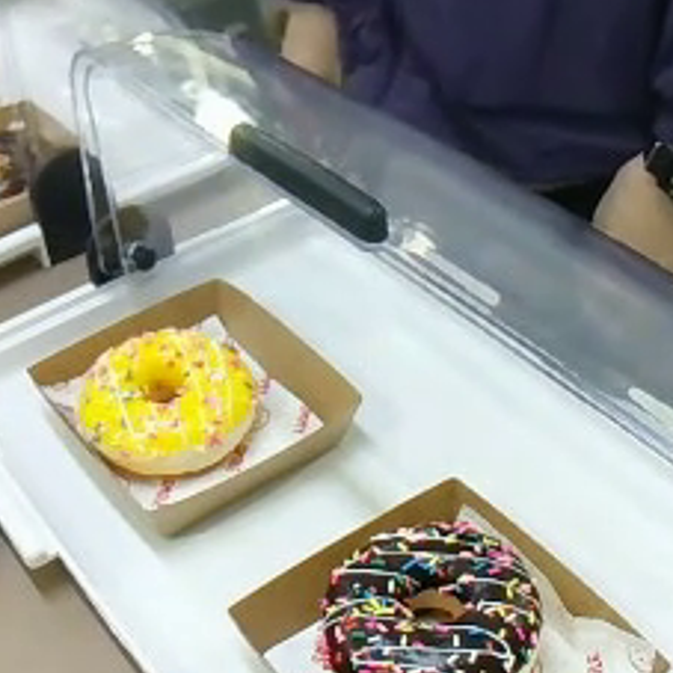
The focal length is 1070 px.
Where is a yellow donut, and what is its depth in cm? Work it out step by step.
Pixel: (170, 398)
Endpoints: (78, 403), (256, 403)
Span in the image = 256 - 78 = 178 px
Real span ≈ 9.4 cm
Depth = focal length · real span / span in the image = 1070 · 9.4 / 178 = 56.5 cm
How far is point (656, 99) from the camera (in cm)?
69.8
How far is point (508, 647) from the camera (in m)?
0.419
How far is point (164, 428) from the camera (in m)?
0.535
